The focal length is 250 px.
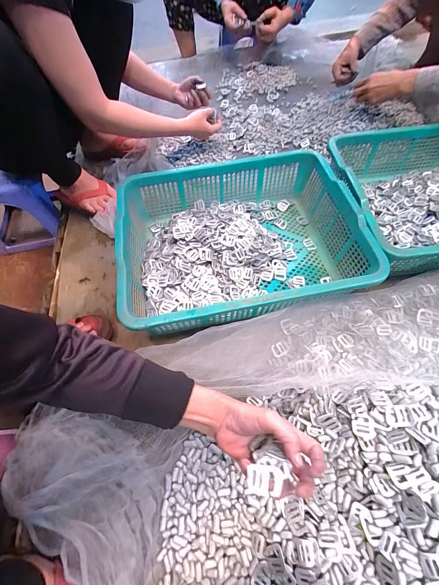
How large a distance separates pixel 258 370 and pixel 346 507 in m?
0.212

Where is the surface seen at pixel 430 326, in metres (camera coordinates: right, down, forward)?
(0.396, 0.063, 0.474)

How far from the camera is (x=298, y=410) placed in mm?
406

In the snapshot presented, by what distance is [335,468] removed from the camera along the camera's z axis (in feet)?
1.218

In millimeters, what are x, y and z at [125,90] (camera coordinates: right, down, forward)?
(-299, -640, 803)

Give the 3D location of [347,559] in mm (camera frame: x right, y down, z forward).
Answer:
(160, 333, 316)

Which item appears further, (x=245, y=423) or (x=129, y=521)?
(x=129, y=521)

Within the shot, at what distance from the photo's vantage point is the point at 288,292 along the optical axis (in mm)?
426

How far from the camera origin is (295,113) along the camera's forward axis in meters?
0.971

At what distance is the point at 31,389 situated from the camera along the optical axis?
0.863ft

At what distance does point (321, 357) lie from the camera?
44.1 centimetres

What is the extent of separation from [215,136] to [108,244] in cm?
51.8

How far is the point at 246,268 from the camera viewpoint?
56.3 centimetres

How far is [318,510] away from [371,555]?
70 mm

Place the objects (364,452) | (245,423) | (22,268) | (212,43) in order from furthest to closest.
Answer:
(212,43)
(22,268)
(364,452)
(245,423)

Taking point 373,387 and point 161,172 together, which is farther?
point 161,172

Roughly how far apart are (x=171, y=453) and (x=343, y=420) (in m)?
0.270

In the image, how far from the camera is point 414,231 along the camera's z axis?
1.937 feet

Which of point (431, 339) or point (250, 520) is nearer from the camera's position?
point (250, 520)

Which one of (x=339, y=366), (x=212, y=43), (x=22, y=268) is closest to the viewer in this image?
(x=339, y=366)

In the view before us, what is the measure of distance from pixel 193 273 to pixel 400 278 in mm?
461

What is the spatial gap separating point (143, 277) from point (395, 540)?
1.765 feet

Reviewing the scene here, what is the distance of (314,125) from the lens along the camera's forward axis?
0.863 metres
